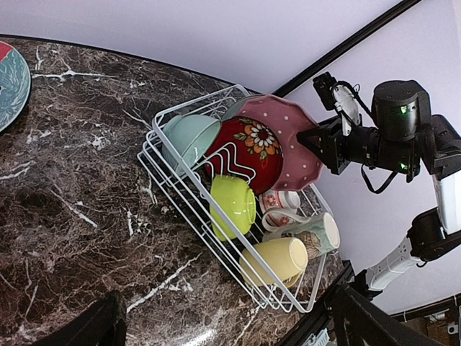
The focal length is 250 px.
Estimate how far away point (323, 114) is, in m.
0.89
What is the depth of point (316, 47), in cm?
77.5
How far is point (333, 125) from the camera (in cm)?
34.3
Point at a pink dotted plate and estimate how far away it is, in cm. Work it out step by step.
Position in the image: (282, 115)
Opposite edges: (264, 95), (308, 184)
Span in pixels = √((308 − 264)² + (184 − 95)²) = 99 px
Real span ≈ 18.0 cm
Depth = focal length × real span / span in pixels = 250 × 18.0 / 99 = 45.5 cm
